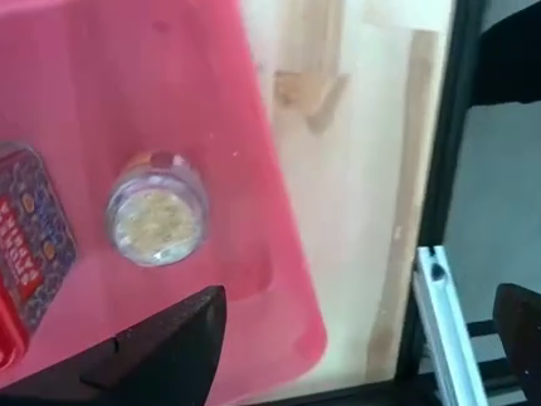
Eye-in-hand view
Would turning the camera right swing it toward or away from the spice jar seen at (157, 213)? away from
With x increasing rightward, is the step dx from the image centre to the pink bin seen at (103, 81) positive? no
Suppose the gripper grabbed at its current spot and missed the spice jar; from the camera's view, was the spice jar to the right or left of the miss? left
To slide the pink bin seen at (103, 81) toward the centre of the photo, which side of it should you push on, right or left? left
